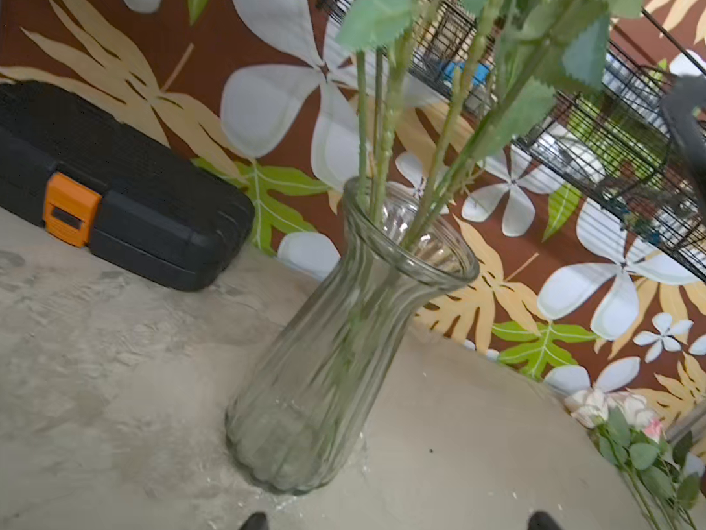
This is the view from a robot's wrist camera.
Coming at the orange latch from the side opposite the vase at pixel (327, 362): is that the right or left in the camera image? Left.
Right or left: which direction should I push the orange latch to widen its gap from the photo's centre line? Left.
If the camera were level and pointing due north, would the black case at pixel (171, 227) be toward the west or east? West.
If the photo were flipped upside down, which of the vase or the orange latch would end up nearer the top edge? The vase.
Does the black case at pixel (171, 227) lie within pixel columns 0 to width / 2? Yes.
